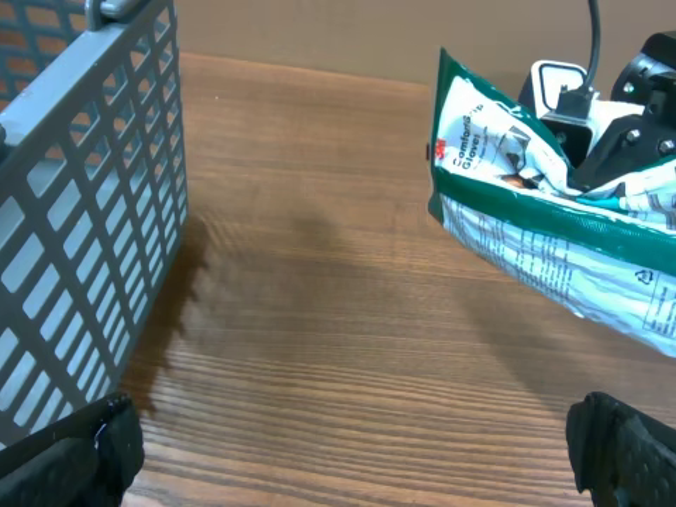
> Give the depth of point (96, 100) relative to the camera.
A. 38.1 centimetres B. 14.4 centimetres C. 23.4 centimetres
C
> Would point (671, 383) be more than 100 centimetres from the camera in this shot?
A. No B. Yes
A
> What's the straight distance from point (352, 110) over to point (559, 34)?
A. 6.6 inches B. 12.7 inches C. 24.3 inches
B
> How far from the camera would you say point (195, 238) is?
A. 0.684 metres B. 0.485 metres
B
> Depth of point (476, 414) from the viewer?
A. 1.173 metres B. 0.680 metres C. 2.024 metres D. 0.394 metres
D
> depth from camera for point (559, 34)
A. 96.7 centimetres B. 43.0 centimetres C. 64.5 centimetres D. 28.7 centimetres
C
